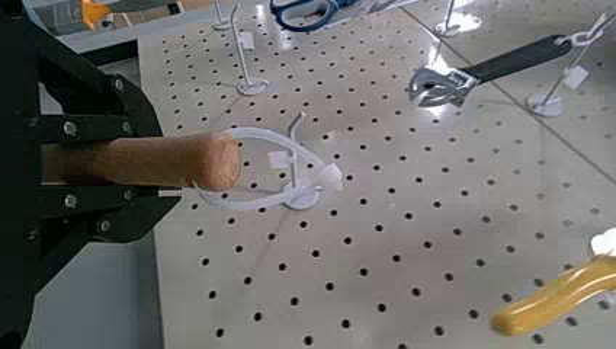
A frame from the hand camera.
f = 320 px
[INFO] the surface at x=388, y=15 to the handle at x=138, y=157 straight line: 478 mm
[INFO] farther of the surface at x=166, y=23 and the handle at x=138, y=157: the surface at x=166, y=23
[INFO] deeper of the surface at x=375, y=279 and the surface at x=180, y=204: the surface at x=180, y=204
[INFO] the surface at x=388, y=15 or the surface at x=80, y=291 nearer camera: the surface at x=80, y=291
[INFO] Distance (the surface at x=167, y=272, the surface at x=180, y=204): 66 mm
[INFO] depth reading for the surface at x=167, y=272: 257 mm
